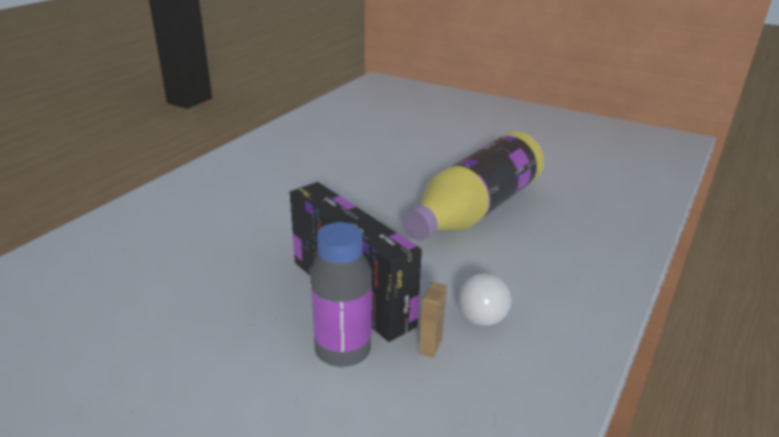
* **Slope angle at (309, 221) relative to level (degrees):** 90
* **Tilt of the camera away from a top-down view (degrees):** 59
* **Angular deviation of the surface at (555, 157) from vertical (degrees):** 90
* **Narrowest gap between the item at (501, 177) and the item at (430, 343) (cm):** 10
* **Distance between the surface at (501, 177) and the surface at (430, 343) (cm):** 22
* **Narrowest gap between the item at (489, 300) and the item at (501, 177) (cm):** 7
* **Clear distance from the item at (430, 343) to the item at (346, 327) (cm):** 4
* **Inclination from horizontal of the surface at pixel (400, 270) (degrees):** 90
